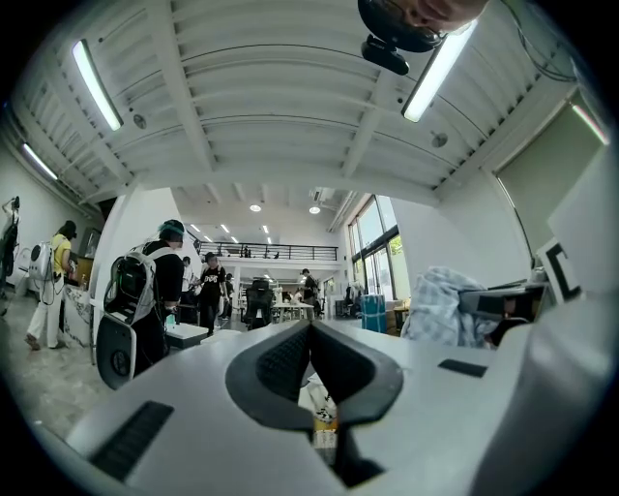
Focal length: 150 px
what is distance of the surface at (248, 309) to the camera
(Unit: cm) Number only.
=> 249
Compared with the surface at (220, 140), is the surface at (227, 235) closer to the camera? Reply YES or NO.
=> NO
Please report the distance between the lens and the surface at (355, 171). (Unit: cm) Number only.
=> 203
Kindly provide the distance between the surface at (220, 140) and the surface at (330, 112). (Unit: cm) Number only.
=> 143
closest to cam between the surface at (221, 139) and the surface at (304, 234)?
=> surface at (221, 139)
